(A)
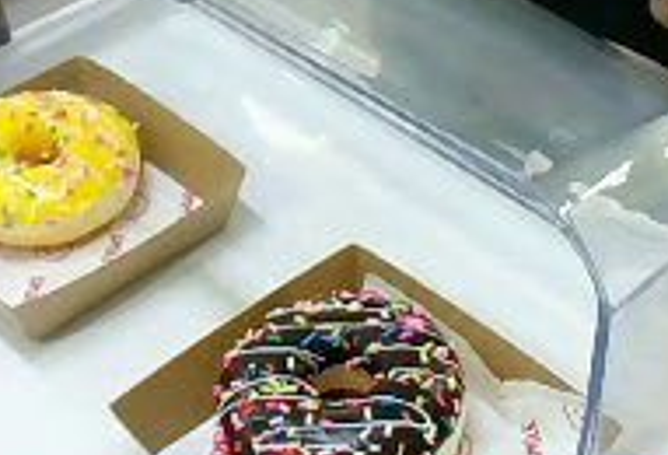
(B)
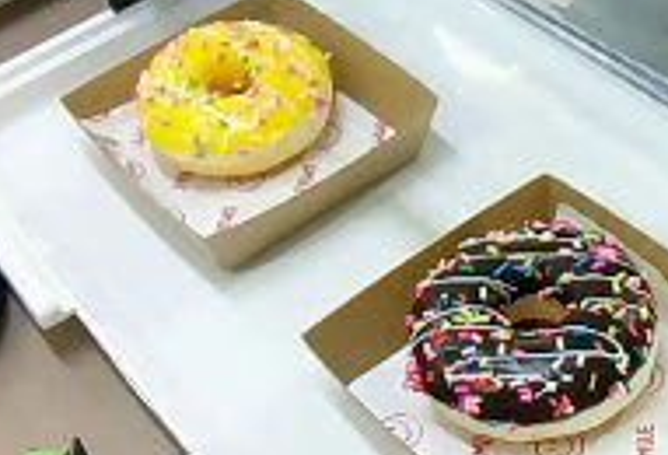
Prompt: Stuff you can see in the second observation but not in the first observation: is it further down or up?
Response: down

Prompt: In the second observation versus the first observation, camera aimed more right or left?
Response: left

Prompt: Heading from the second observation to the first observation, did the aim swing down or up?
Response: up

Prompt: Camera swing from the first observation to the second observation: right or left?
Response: left

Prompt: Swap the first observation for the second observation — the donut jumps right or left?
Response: right

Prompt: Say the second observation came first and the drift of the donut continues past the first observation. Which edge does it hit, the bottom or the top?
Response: the bottom

